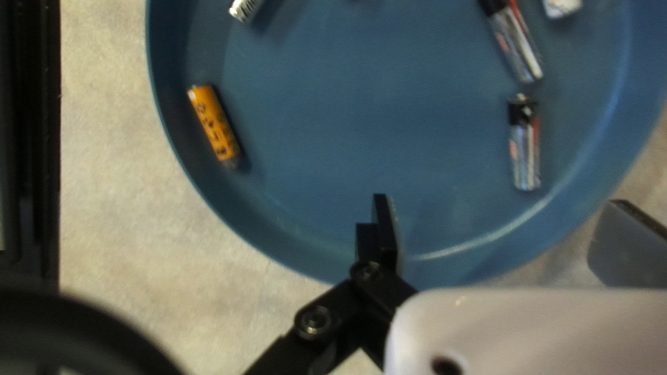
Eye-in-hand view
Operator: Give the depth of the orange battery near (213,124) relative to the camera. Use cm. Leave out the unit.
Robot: 21
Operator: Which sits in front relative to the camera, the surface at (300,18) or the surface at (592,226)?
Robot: surface at (300,18)
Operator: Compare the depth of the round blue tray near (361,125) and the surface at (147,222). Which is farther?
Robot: surface at (147,222)
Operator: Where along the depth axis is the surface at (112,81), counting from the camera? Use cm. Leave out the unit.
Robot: 22
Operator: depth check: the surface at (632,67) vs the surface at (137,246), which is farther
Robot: surface at (137,246)
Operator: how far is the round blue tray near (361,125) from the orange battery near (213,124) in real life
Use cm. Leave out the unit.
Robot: 8
